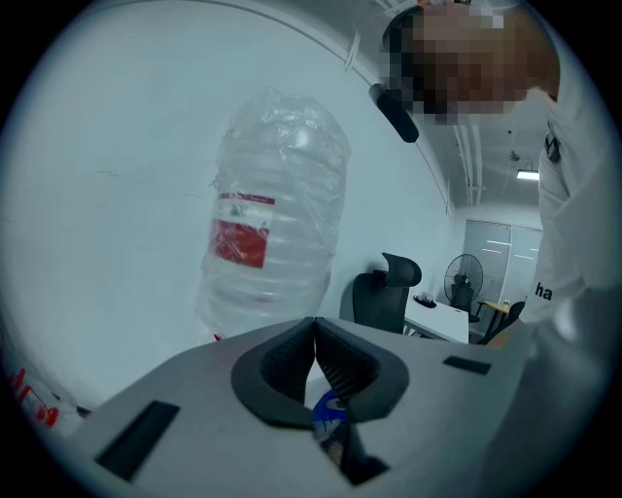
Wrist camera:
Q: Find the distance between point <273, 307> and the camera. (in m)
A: ~0.199 meters
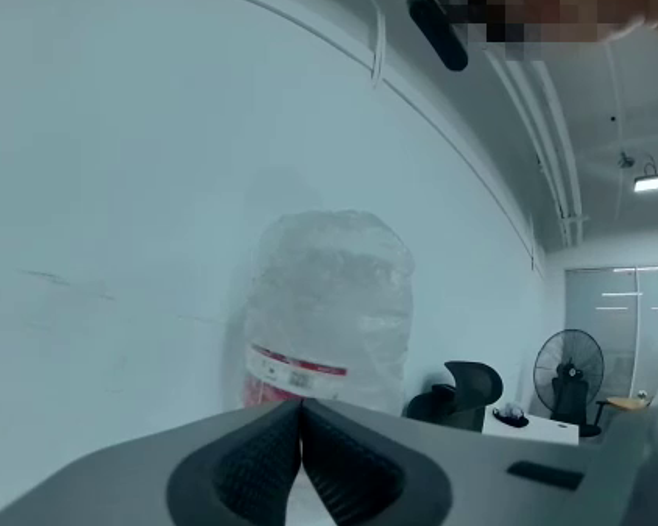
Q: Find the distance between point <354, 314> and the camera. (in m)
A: ~0.249 meters
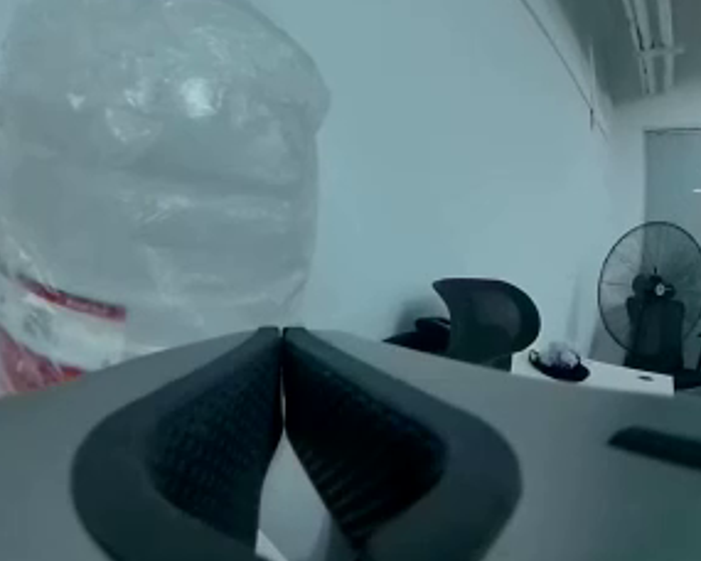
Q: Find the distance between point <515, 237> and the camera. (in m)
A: ~1.238 meters
